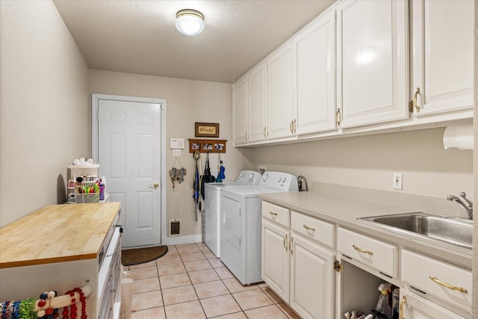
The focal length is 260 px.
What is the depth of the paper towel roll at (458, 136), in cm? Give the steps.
Edges: (443, 136), (473, 136)
Actual size ≈ 15.0 cm
Size in pixels = 473 - 443 = 30 px
Depth = focal length · actual size / size in pixels = 260 · 15.0 / 30 = 130.0 cm
